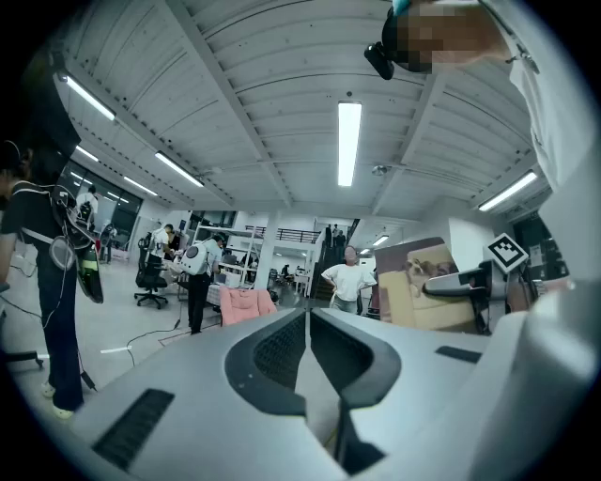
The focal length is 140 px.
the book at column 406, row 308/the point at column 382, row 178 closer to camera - the book at column 406, row 308
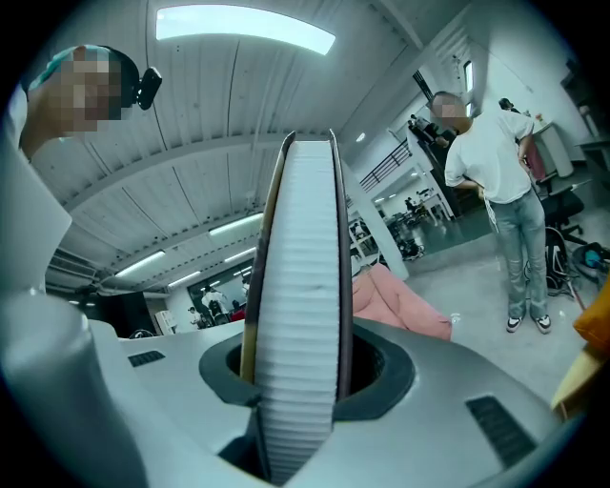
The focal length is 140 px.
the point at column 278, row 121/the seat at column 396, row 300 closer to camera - the seat at column 396, row 300
